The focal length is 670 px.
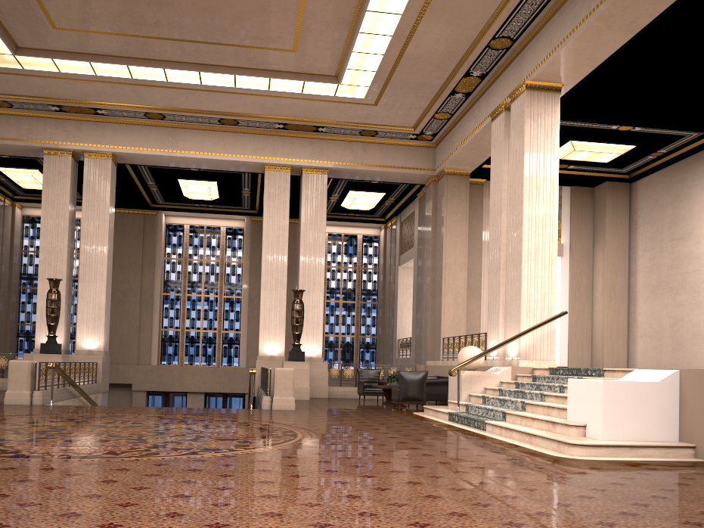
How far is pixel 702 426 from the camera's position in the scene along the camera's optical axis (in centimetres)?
706

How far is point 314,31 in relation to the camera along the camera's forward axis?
13.7m

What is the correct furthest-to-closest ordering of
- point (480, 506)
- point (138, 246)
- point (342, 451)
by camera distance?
point (138, 246)
point (342, 451)
point (480, 506)

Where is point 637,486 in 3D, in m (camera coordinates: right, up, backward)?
(2.29, -1.77, -5.21)

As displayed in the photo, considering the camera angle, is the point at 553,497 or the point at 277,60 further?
the point at 277,60

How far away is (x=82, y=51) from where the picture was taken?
14784 millimetres

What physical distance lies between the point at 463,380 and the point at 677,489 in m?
7.01

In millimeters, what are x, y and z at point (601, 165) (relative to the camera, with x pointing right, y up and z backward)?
(6739, 2631, -18562)

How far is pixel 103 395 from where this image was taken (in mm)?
17280

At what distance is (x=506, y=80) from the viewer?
14.3 meters

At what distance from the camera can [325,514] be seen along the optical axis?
385 centimetres

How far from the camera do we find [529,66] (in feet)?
43.2

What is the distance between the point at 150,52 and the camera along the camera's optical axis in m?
14.7

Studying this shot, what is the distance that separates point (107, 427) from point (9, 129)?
39.8 ft

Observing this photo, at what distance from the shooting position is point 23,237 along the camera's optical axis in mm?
24411

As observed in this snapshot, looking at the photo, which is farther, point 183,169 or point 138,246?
point 138,246

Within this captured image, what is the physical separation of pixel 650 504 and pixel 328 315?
70.5 feet

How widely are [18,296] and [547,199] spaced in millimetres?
19530

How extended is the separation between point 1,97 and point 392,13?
10259mm

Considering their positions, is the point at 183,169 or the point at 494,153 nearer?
the point at 494,153

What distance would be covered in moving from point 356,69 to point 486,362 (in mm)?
6916

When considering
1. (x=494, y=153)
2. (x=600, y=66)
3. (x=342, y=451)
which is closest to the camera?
(x=342, y=451)

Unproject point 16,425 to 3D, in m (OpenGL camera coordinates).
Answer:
(-4.34, -2.08, -8.36)
